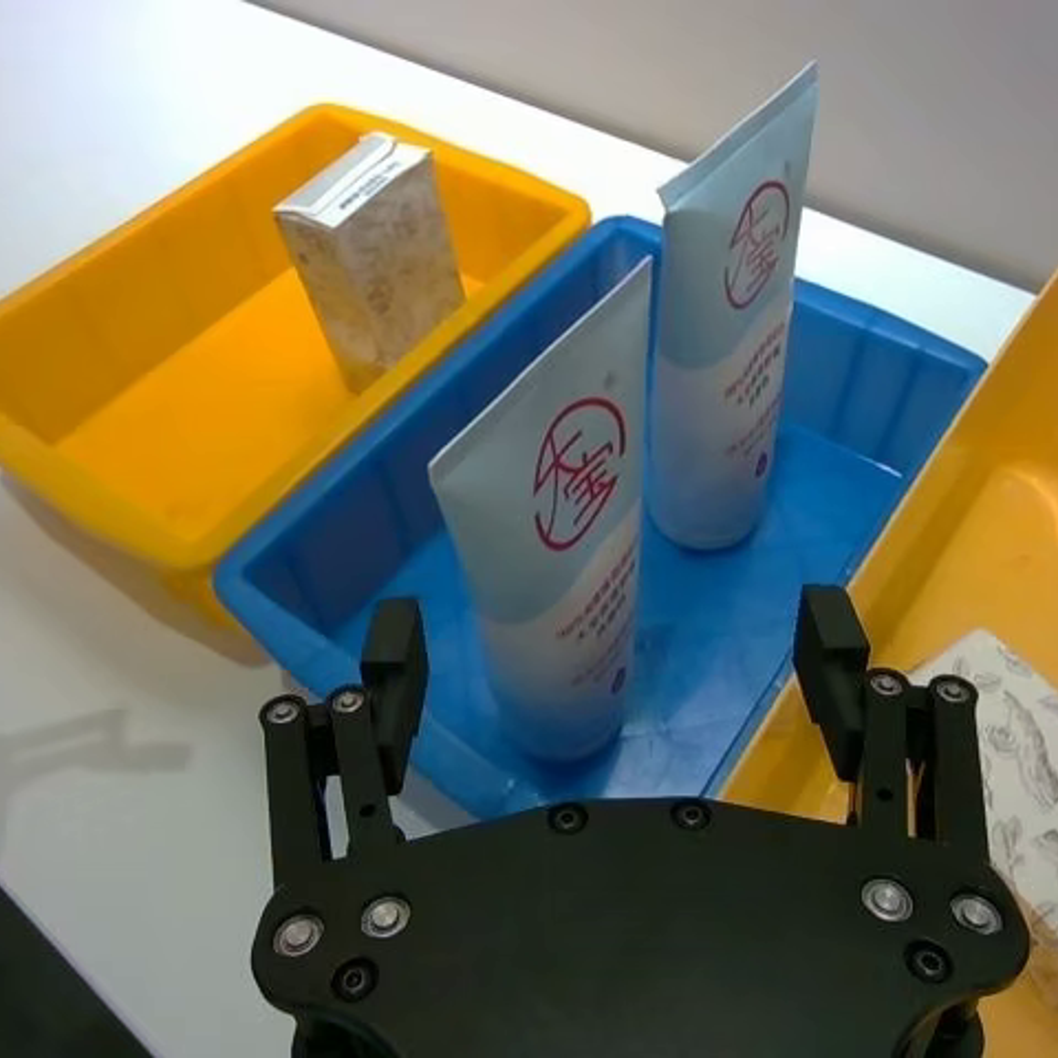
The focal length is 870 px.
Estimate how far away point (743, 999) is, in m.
0.096
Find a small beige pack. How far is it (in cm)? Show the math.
Location: (382, 252)
Opposite edges: (304, 289), (447, 225)
Size in pixels = √((447 - 304)² + (289 - 225)²) = 157 px
Real size ≈ 6.5 cm
Distance from the camera = focal length · real size / size in pixels = 870 · 6.5 / 157 = 36.0 cm
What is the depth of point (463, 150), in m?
0.408
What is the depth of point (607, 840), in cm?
11.6
